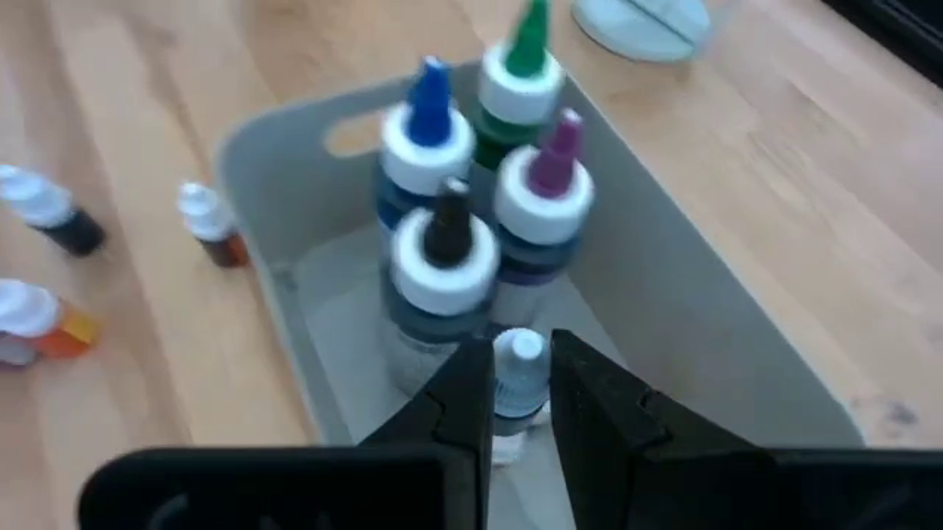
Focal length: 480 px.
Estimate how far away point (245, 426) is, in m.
0.191
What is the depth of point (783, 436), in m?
0.156
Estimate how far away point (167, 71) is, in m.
0.277
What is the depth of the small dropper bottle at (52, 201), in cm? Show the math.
Real span ≈ 2.0 cm
Opposite edges: (34, 229), (63, 187)
Span in the image = √((63 − 34)² + (229 − 187)²) = 51 px
Depth = focal length × real span / span in the image = 480 × 2.0 / 51 = 18.8 cm
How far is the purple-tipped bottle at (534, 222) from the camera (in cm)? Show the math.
Real span ≈ 2.6 cm
Opposite edges: (496, 221), (582, 224)
Span in the image = √((582 − 496)² + (224 − 221)²) = 86 px
Depth = focal length × real span / span in the image = 480 × 2.6 / 86 = 14.5 cm
